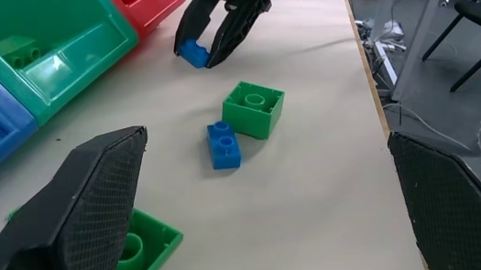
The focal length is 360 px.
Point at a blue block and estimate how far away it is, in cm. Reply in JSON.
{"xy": [226, 156], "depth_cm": 20.9}
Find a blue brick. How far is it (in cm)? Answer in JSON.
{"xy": [195, 53], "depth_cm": 31.3}
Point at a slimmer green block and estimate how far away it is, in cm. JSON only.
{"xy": [253, 108], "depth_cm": 23.4}
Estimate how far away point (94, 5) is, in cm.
27.0
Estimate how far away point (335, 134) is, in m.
0.249
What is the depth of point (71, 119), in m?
0.241
